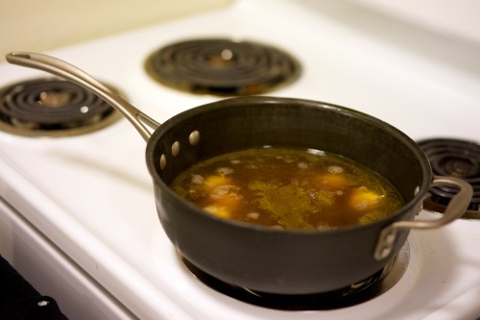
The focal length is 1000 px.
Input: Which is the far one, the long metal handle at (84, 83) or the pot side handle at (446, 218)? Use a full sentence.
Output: Comparing the pot side handle at (446, 218) and the long metal handle at (84, 83), the more distant object is the long metal handle.
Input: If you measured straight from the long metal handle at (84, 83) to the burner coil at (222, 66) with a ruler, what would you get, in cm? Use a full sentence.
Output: The direct distance between the long metal handle at (84, 83) and the burner coil at (222, 66) works out to 35.5 cm.
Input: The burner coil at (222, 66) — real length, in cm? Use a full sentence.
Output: The longest visible dimension of the burner coil at (222, 66) is 20.1 cm.
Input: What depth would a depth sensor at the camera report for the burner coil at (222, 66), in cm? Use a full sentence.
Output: In camera coordinates, the burner coil at (222, 66) has a depth of 131.6 cm.
